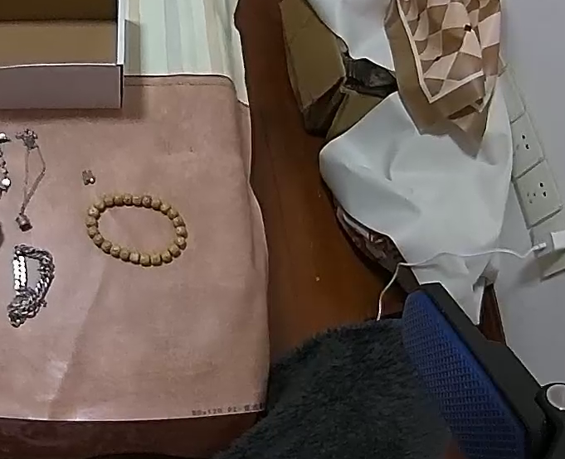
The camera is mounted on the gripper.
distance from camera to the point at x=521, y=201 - 33.0 in
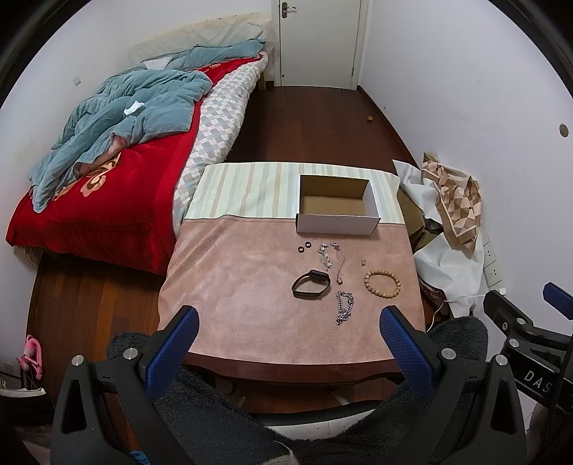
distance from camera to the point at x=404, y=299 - 16.5 in
